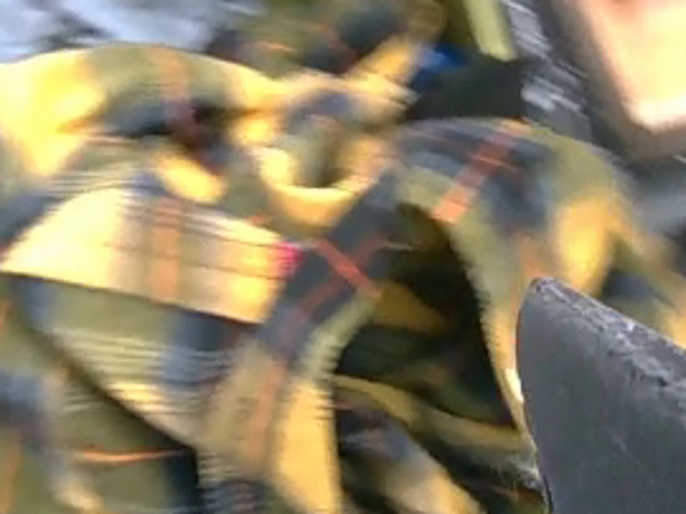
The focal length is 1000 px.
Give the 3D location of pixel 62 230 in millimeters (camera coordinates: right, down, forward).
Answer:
(-109, -10, 377)

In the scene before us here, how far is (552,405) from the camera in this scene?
13.6 centimetres

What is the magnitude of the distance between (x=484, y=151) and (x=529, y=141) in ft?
0.08

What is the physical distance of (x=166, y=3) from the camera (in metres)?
0.56

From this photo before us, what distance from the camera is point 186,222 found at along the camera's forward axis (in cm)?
35.3

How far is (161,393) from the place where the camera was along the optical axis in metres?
0.36

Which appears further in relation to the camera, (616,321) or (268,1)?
(268,1)

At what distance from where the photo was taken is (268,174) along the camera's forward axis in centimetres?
35.5

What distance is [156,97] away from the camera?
1.447ft

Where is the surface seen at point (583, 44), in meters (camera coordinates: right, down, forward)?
(0.161, -0.144, 0.685)

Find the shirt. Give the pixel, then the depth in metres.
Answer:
(247, 286), 0.342 metres

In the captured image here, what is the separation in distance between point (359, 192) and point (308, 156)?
4.4 centimetres

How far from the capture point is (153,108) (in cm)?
43.8

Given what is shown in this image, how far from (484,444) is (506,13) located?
38.4 cm

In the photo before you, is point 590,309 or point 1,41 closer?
point 590,309

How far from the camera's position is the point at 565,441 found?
0.432ft

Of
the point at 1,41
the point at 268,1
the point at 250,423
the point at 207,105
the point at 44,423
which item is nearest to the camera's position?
the point at 250,423

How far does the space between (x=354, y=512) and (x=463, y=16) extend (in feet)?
0.89
